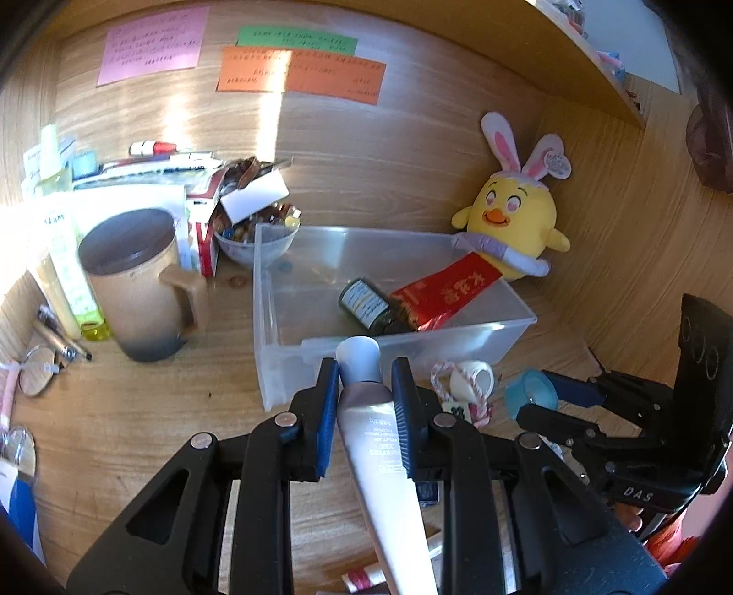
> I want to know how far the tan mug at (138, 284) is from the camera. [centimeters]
14.8 cm
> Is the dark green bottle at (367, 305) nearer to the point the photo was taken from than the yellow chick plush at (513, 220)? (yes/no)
yes
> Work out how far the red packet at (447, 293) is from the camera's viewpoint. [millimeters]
298 mm
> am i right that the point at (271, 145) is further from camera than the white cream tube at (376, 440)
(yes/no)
yes
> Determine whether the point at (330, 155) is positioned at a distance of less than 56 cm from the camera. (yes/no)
yes
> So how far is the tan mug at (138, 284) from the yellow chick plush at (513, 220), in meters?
0.444 m
